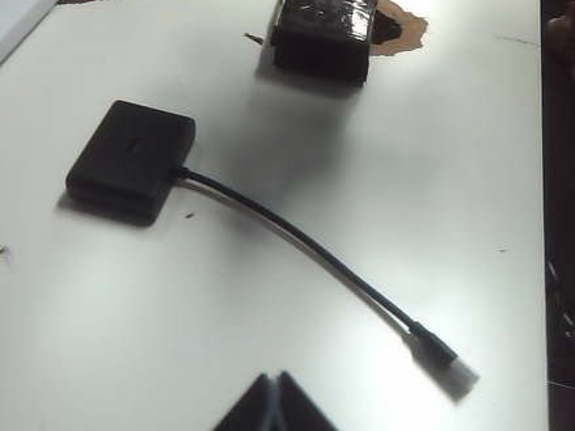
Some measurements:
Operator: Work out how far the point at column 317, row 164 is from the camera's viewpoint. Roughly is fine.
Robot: roughly 0.38 m
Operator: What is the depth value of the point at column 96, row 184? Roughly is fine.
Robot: roughly 0.32 m
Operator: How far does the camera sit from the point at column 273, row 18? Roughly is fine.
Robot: roughly 0.47 m
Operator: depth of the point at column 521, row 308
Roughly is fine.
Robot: roughly 0.32 m
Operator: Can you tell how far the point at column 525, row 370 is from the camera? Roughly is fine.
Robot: roughly 0.29 m
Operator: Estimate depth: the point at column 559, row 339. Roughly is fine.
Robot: roughly 1.12 m
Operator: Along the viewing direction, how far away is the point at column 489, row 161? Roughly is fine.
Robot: roughly 0.39 m
